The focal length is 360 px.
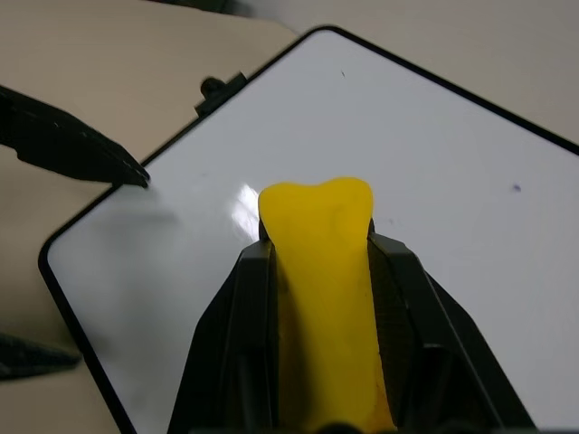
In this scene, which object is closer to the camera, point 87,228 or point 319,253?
point 319,253

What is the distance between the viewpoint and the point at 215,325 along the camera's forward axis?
0.067 m

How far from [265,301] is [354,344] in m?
0.030

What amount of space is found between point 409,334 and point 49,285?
0.516 ft

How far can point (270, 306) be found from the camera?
2.76 inches

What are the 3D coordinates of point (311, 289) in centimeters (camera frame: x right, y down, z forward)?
(0.7, 1.9, 9.1)

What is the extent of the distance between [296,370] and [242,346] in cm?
2.9

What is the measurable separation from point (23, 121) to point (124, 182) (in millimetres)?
42

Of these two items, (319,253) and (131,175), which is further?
(131,175)

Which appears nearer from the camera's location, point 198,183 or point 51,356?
point 51,356

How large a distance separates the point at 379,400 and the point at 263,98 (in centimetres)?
15.1

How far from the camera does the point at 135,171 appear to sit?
14.9 centimetres

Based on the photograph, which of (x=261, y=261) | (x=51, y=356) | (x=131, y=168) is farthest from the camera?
(x=131, y=168)

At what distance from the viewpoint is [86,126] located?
0.145m

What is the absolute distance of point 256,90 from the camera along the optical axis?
18.9cm

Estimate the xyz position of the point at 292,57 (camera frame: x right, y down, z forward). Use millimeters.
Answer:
(4, -88, 196)

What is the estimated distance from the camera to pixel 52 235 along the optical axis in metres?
0.169

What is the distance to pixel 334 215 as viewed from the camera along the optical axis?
0.100 m

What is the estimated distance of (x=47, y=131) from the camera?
13.6 cm

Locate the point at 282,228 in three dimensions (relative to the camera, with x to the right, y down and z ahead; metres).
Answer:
(-0.001, 0.003, 0.100)

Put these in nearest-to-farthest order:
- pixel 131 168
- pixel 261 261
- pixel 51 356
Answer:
pixel 261 261 → pixel 51 356 → pixel 131 168

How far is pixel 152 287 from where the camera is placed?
14.6 cm
